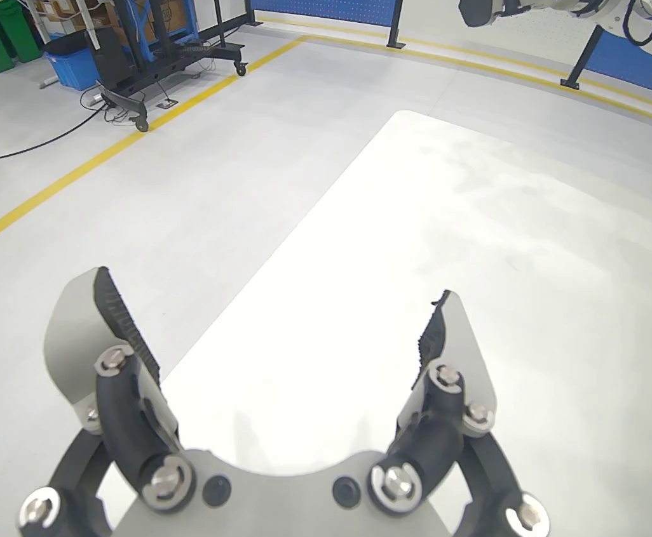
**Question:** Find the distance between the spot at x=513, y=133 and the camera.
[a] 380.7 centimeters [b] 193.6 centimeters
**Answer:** b

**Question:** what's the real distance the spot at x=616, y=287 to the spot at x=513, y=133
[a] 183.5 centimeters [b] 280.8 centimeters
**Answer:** a

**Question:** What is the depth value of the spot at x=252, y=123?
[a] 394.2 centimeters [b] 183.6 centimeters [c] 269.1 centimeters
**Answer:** b

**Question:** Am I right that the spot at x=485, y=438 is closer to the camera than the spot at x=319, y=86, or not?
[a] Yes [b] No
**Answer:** a

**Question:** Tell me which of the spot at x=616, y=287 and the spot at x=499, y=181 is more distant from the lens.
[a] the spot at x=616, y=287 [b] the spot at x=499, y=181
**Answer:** b

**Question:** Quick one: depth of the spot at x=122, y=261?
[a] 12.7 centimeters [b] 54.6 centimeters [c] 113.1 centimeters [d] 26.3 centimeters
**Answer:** c

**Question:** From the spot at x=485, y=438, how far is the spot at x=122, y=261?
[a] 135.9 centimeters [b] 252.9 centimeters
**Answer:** a

